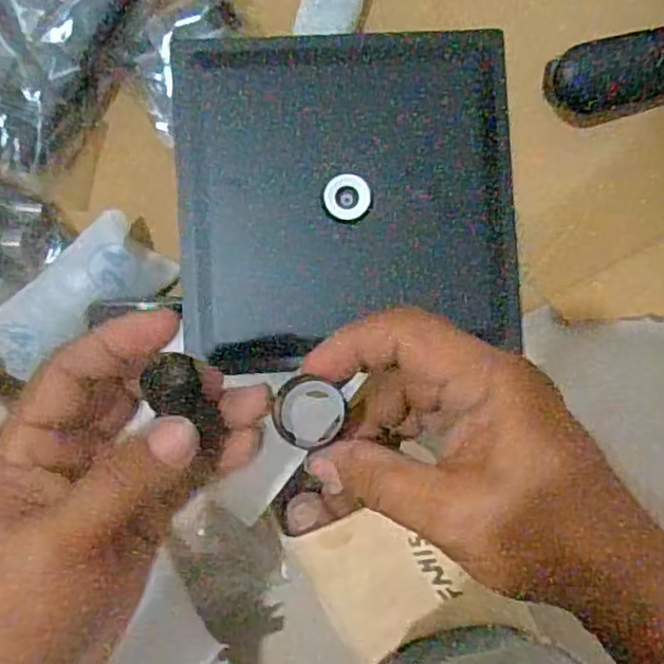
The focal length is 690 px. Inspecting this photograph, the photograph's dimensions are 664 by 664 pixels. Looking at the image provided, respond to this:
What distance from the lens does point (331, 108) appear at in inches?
16.40

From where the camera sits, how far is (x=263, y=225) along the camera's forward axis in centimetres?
41.0

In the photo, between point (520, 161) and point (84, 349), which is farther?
point (520, 161)

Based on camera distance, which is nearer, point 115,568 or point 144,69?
point 115,568

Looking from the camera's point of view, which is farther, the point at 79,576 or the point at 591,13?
the point at 591,13

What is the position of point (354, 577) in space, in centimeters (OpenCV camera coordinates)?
(1.3, 14.0, 39.4)

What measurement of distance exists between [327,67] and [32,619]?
0.329 metres

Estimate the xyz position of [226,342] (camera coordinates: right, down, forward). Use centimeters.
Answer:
(-6.1, 0.6, 40.3)

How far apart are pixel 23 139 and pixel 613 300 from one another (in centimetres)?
36.7

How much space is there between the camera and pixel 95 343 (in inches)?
10.07

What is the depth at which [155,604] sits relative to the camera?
44.2 cm

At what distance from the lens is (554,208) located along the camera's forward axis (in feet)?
1.359

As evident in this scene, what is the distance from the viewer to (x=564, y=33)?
39.9cm

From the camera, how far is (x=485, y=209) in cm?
41.3

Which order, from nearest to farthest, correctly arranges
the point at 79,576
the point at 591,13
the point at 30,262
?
the point at 79,576 < the point at 591,13 < the point at 30,262

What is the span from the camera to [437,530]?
0.785 feet

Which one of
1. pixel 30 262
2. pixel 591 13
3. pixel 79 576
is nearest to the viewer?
pixel 79 576

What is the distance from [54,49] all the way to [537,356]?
1.126 feet

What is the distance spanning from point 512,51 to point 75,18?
0.835 feet

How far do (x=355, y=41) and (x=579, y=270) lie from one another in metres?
0.194

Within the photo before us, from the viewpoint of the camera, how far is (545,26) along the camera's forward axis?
0.401 meters

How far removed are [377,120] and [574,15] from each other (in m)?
0.125

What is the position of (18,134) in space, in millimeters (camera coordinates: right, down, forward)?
(-185, -116, 408)
